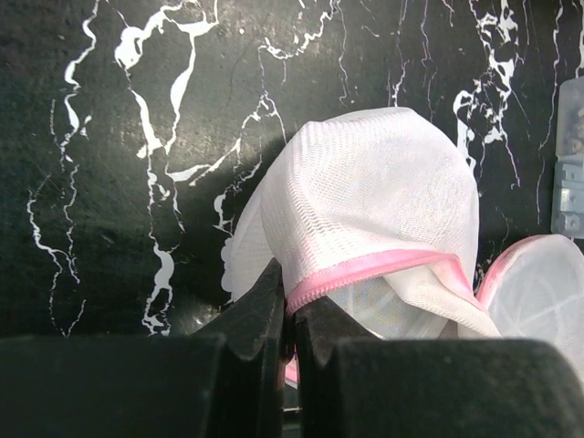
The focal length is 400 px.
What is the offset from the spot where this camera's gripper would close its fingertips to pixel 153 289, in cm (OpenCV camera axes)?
(-6.8, 1.6, 4.6)

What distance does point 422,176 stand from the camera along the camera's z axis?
0.624 ft

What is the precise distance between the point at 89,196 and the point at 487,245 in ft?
0.869

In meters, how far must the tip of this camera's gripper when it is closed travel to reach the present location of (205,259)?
0.072

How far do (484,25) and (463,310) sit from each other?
212 millimetres

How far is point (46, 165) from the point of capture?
17.6 cm

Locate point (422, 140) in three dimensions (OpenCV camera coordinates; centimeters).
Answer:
(6.3, -3.7, 18.9)

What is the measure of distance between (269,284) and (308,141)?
0.208 feet

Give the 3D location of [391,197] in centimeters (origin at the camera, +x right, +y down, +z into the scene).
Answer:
(4.5, -1.0, 17.9)

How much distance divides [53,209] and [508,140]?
303mm

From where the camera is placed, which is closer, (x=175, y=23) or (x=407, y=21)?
(x=175, y=23)

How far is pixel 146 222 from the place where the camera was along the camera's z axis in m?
0.193

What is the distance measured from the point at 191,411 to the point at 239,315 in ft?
0.198

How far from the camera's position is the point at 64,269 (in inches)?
7.08

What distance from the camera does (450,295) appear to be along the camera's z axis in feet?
0.657

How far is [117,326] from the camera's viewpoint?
7.46 inches

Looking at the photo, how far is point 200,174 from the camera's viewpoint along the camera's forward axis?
0.667 feet

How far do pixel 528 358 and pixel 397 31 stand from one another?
0.260 metres

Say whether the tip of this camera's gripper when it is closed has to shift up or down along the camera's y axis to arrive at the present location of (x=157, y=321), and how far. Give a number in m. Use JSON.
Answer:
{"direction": "down", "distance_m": 0.032}

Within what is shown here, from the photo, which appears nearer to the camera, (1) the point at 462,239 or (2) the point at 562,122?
(1) the point at 462,239

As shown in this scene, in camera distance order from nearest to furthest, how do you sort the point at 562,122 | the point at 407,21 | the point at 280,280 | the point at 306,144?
1. the point at 280,280
2. the point at 306,144
3. the point at 407,21
4. the point at 562,122

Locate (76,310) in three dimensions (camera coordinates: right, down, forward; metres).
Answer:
(-0.100, 0.043, 0.182)

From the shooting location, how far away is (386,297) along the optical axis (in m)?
0.210

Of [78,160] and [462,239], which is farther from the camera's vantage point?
[462,239]

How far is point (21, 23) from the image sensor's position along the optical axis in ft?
0.558

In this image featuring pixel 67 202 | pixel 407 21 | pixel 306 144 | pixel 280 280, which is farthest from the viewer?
pixel 407 21

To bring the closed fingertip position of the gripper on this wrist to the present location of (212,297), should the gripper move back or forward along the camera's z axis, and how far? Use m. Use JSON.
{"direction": "forward", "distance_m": 0.059}
